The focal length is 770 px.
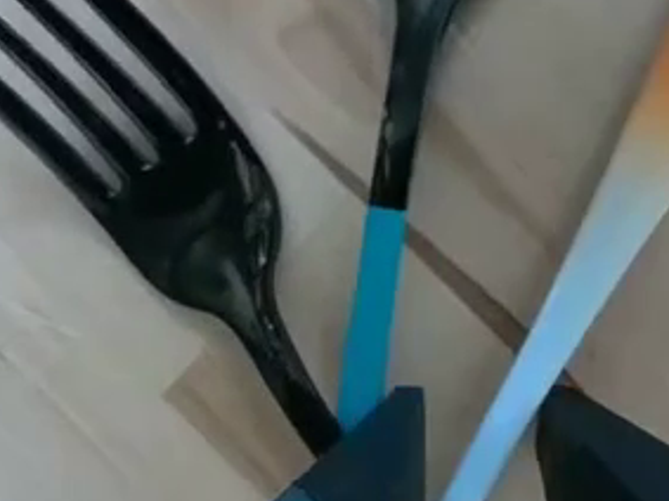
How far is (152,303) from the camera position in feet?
0.390

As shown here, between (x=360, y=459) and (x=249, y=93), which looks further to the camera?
(x=249, y=93)

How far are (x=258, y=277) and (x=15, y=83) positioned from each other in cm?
4.6

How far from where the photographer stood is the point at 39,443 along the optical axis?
126 mm

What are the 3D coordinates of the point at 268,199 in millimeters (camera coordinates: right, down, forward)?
(-9, -7, 113)

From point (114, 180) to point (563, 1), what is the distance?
6.8 cm

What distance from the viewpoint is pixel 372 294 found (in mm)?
109

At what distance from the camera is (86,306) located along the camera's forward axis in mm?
122

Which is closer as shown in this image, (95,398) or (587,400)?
(587,400)

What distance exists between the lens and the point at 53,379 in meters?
0.124

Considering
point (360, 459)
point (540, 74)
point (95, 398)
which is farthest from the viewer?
point (95, 398)

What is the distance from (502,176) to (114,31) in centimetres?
5.9

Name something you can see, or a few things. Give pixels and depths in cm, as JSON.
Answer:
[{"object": "dark-tined fork", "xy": [81, 100], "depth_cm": 11.9}]

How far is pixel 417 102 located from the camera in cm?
10.6

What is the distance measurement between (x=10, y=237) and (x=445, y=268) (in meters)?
0.066

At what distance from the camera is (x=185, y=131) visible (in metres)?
0.115

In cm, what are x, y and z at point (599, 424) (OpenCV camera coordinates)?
(3.2, 2.1, 8.9)

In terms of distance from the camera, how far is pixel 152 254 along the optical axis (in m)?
0.117
